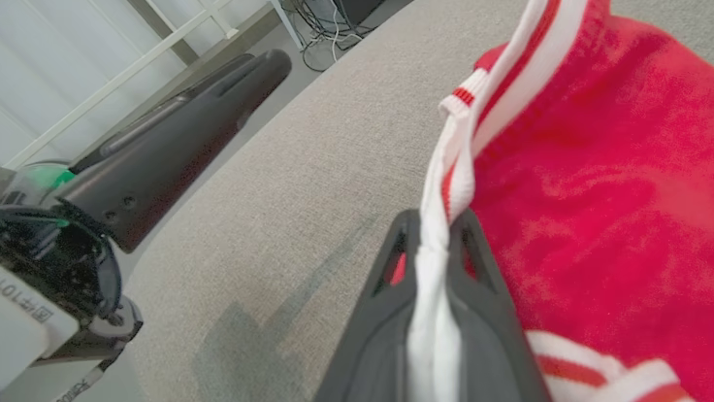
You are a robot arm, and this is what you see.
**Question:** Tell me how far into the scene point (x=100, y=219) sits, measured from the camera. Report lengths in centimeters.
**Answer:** 13.8 centimeters

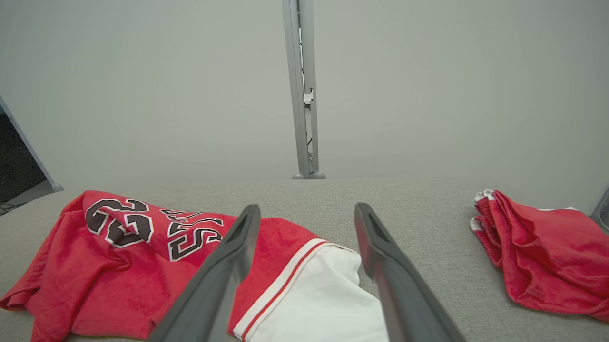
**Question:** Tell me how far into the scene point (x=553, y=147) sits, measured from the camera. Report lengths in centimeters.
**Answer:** 64.9 centimeters

